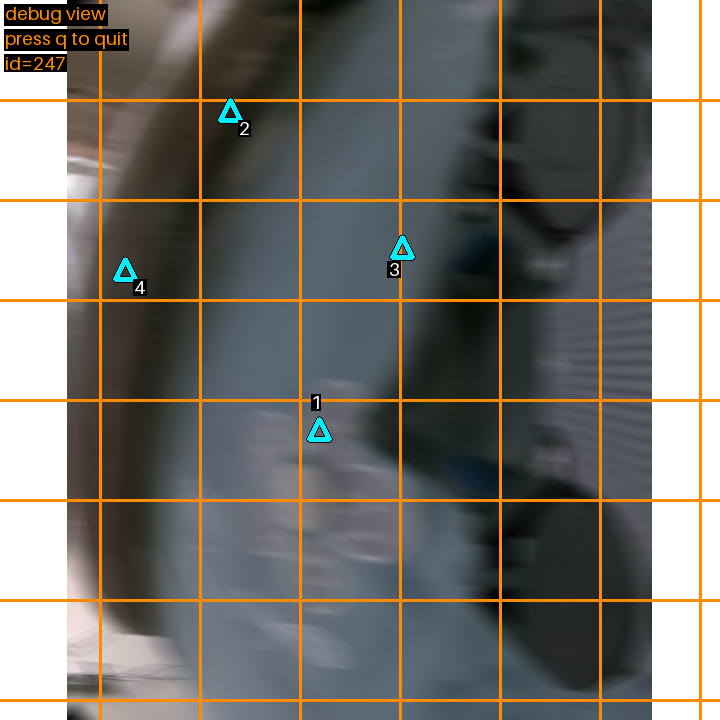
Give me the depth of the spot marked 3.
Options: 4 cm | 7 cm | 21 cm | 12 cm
21 cm
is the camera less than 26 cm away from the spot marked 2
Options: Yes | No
No
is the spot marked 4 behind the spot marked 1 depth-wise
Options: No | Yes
Yes
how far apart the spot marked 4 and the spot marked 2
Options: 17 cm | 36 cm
36 cm
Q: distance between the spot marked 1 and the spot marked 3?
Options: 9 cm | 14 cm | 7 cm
14 cm
